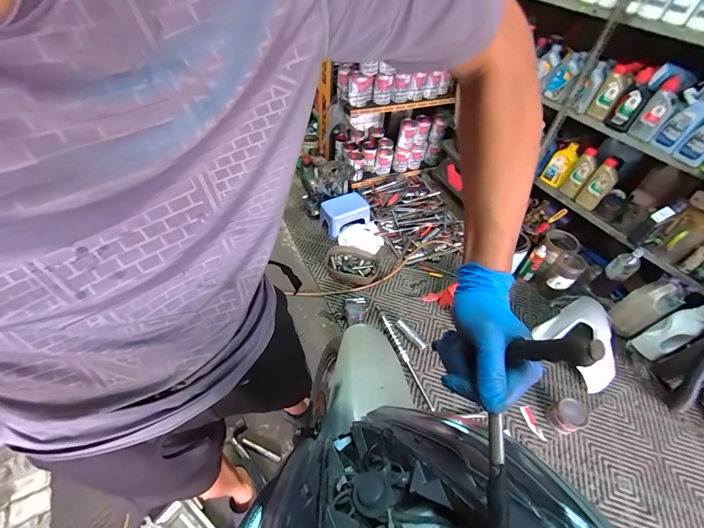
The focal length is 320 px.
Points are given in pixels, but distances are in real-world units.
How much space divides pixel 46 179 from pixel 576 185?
1948 mm

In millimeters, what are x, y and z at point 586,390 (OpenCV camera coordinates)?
(926, 501, 1284)

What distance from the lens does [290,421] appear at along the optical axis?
117.8 centimetres

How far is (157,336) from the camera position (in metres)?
0.306

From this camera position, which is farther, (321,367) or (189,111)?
(321,367)

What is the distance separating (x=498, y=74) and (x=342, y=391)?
52.8 cm

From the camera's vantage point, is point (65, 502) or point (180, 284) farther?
point (65, 502)

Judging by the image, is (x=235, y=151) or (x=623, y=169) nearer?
(x=235, y=151)

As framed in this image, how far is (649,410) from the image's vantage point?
1.251 meters

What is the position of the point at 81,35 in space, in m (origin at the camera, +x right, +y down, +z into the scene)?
(-0.124, -0.105, 0.149)

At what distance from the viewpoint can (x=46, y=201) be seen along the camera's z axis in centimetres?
16.1

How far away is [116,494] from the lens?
1.010 metres

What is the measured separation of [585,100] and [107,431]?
195.5 cm

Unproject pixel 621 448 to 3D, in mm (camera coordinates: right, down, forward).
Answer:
(974, 668, 1175)

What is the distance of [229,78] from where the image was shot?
7.15 inches

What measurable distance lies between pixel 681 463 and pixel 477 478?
1.403 m

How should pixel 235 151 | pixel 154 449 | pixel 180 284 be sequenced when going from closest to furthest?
pixel 235 151 < pixel 180 284 < pixel 154 449

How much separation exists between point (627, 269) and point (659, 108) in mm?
656

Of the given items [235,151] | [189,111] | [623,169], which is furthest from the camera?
[623,169]

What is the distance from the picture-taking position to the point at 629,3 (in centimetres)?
125.8

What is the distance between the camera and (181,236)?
246 mm

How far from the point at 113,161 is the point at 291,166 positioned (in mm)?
135

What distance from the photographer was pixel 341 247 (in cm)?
169.5
